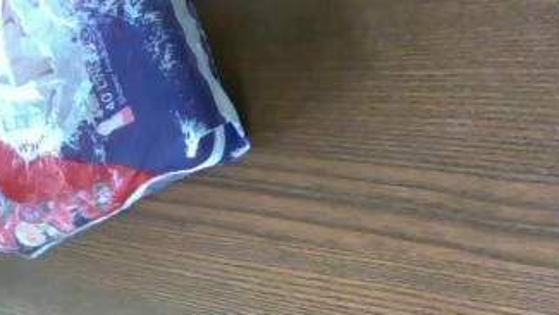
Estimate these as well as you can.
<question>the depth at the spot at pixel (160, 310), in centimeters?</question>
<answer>26.4 centimeters</answer>
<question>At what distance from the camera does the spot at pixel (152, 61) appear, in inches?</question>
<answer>8.4 inches</answer>
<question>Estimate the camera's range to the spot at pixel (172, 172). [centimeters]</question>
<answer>21.9 centimeters</answer>
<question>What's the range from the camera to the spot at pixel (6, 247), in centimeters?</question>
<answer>23.8 centimeters</answer>
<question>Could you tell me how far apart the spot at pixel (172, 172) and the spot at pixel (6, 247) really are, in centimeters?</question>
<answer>9.1 centimeters</answer>
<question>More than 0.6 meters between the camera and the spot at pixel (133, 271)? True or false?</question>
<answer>False</answer>
